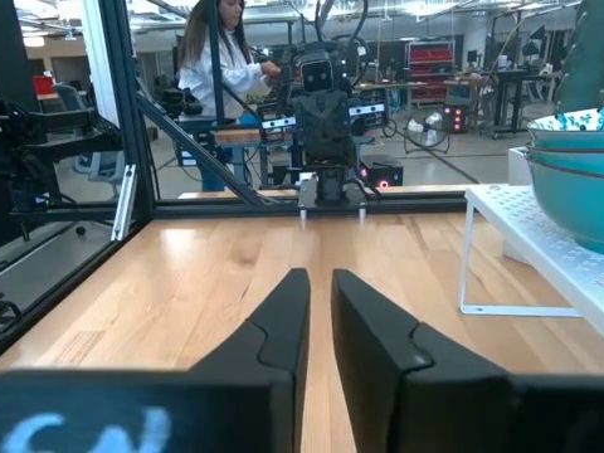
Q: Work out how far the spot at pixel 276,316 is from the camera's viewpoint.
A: 75mm
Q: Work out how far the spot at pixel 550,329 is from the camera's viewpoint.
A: 398mm
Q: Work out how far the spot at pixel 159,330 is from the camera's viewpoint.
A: 425mm
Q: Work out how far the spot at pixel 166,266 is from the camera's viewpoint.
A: 574mm
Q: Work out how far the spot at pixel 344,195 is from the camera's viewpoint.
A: 758mm
